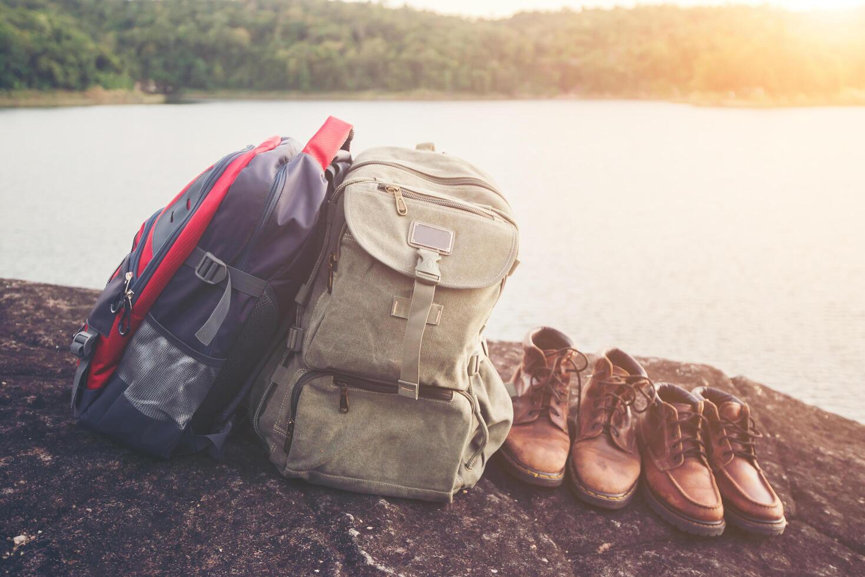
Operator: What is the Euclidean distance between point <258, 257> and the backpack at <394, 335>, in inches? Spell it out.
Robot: Eight inches.
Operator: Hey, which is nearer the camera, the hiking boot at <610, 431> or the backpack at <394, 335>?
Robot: The backpack.
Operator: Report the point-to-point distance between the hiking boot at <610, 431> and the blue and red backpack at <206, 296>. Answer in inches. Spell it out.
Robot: Twenty-two inches.
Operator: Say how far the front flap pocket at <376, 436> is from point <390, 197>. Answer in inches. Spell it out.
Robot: Twelve inches.
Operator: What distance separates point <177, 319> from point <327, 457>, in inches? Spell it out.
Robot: Ten inches.
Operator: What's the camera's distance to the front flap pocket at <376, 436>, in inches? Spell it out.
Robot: Thirty-four inches.
